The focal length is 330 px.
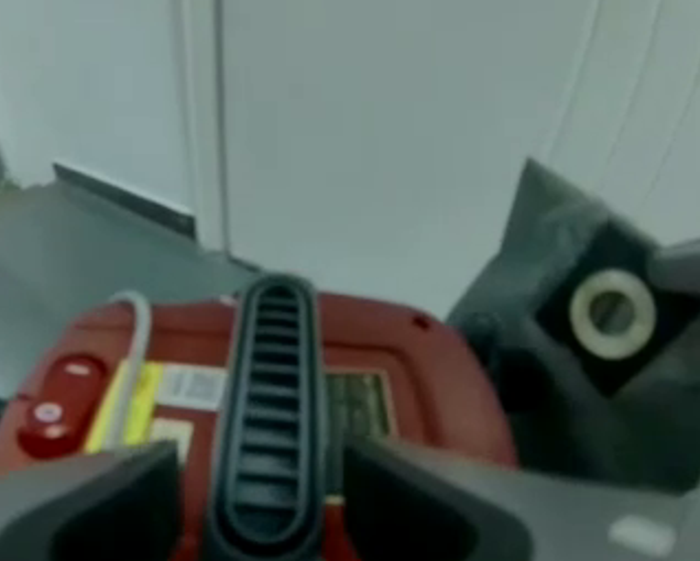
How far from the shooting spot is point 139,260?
30.05 inches

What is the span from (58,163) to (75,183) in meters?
0.147

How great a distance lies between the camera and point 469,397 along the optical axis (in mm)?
152

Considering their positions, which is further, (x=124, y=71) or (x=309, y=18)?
(x=124, y=71)

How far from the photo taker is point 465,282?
618 mm

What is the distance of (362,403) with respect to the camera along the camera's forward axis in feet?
0.471

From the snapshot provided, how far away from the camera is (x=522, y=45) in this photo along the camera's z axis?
15.03 inches

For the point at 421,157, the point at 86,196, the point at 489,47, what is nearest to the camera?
the point at 489,47

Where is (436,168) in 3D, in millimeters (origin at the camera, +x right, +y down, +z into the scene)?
(141, -175, 523)

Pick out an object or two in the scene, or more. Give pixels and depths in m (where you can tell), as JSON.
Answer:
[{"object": "handle", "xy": [267, 394]}, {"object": "red lid", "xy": [419, 372], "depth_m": 0.159}]

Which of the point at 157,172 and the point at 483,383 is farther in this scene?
the point at 157,172

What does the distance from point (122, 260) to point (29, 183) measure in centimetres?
128.9

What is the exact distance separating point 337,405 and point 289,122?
550mm

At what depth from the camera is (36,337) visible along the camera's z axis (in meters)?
0.510

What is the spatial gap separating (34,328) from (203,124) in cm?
61.5

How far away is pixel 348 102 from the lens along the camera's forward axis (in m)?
0.507

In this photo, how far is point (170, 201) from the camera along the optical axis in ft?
2.736

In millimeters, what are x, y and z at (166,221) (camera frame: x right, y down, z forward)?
(-542, -183, 878)
